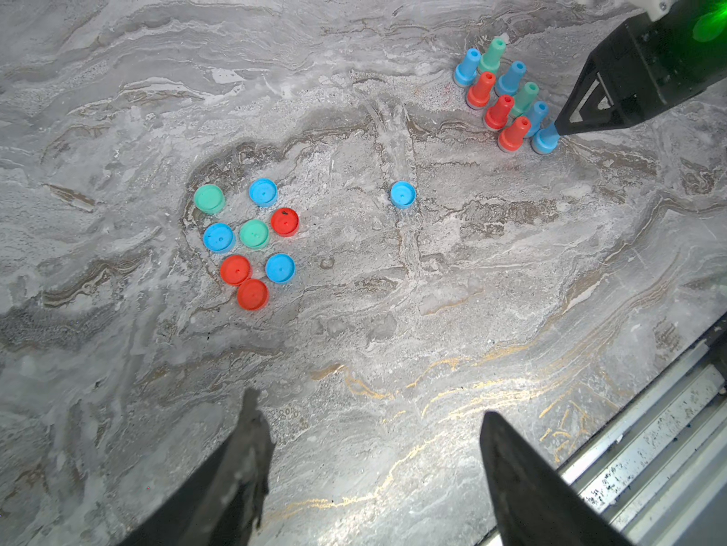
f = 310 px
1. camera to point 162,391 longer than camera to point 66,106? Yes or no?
no
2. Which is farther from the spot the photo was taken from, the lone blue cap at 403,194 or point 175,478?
the lone blue cap at 403,194
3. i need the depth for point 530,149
0.345 meters
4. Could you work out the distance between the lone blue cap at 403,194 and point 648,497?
0.336 meters
